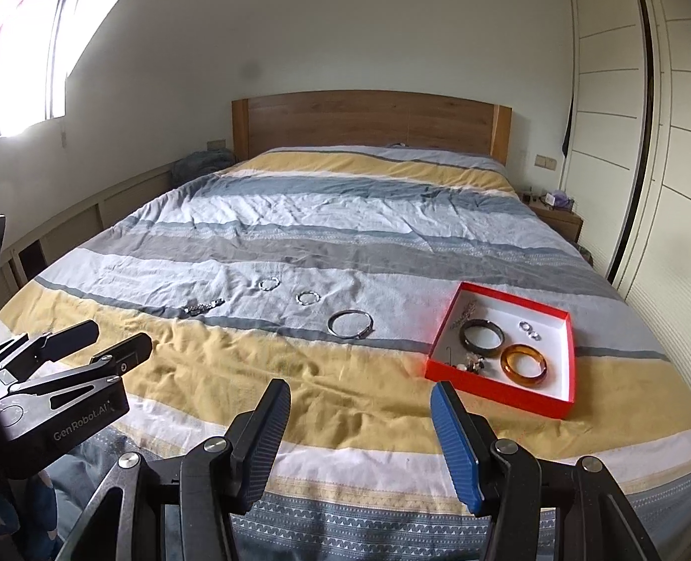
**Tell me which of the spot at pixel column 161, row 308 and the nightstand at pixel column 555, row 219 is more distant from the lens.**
the nightstand at pixel column 555, row 219

